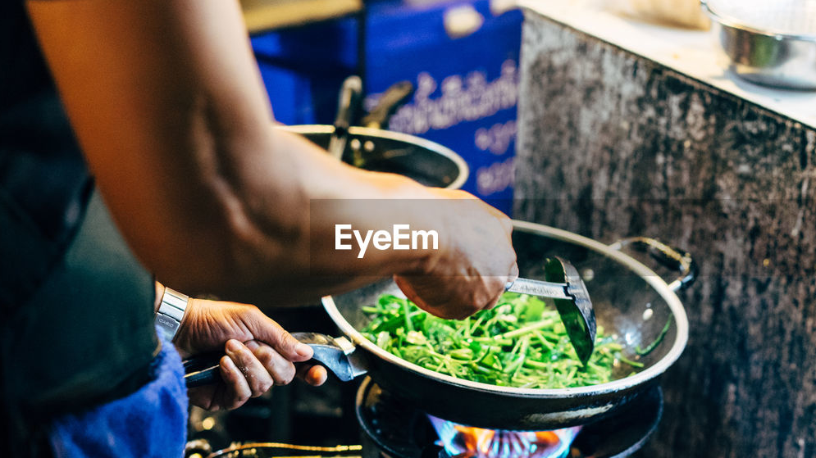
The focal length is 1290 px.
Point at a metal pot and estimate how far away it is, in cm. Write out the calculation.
Pixel: (503, 405)
Edges: (193, 384), (684, 313)
Size in the image = √((684 − 193)² + (384 − 313)²) = 496 px
True size ≈ 47.7 cm
Distance from the camera = focal length × true size / size in the image = 1290 × 47.7 / 496 = 124.1 cm
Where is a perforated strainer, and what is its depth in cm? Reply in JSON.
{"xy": [786, 29], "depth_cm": 158.4}
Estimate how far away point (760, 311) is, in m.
1.497
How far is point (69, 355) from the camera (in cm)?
93.5
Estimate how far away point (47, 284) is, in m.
0.919
